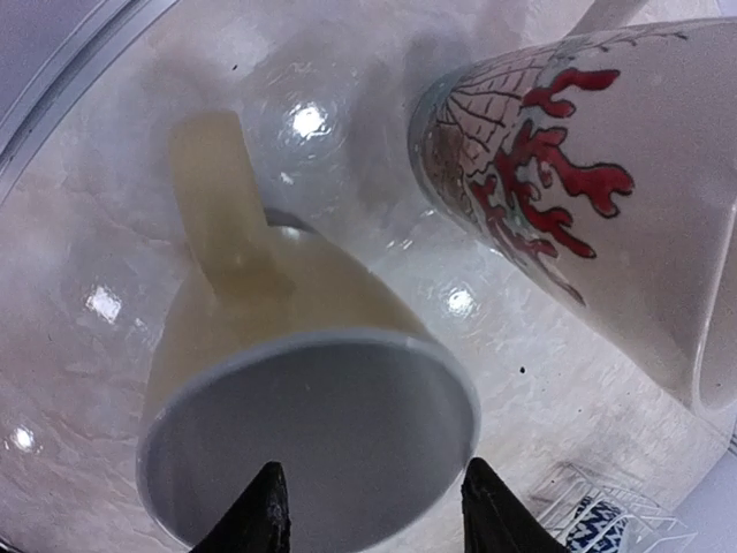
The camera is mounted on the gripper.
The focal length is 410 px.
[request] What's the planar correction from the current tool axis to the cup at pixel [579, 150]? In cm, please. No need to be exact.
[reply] 4cm to the right; 8cm up
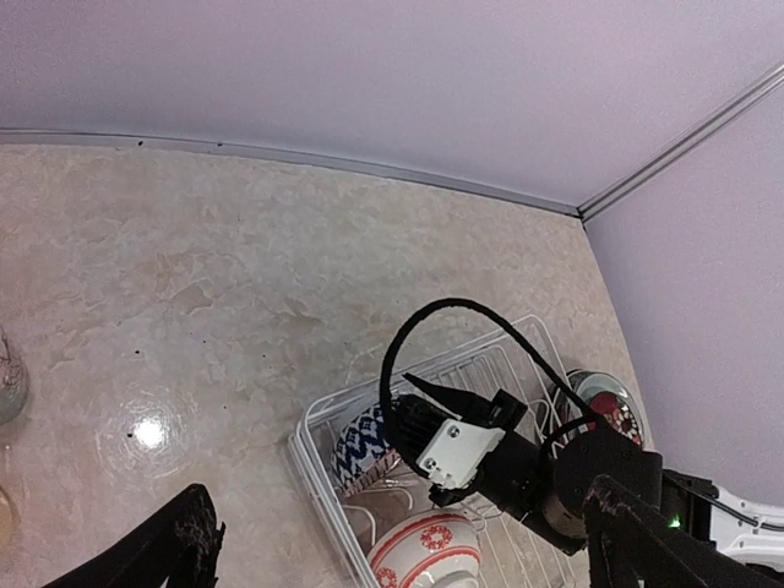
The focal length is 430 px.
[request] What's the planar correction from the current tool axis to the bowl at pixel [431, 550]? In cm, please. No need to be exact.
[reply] 3cm to the right; 23cm down
